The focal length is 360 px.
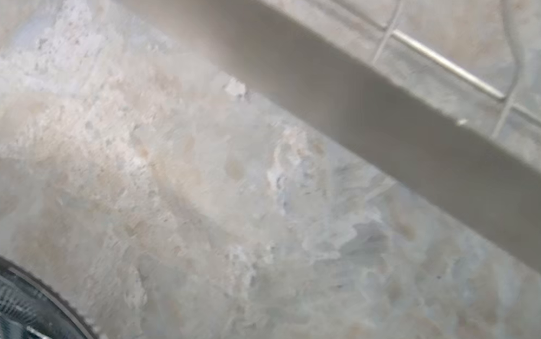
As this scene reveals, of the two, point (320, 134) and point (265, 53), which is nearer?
point (265, 53)

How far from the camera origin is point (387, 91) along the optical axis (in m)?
0.095

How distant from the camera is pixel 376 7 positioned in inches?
7.40

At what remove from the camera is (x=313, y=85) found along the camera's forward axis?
103 mm

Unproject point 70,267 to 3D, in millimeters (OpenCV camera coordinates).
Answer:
(-74, 34, 120)

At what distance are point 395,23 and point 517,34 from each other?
0.051m

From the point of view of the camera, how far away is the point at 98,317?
11.9cm

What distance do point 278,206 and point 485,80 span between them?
10.1 centimetres

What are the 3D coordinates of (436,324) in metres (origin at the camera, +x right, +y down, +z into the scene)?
(0.060, 0.056, 0.161)

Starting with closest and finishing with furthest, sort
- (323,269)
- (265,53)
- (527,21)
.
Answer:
(265,53), (323,269), (527,21)

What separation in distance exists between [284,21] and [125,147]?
3.12 inches

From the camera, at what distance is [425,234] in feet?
0.554

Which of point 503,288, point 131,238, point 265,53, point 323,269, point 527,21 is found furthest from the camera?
point 527,21

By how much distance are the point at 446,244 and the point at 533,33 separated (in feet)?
0.307

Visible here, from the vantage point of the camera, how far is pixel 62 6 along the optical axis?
0.145m

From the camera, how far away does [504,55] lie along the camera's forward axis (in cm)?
19.9

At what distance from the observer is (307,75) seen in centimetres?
10.1

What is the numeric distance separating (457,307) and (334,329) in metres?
0.049

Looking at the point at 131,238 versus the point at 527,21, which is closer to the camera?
the point at 131,238

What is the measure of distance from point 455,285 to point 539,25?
111mm

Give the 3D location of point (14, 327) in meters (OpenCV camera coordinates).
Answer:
(-0.077, 0.045, 0.090)

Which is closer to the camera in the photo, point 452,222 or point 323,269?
point 323,269

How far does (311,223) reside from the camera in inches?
6.11
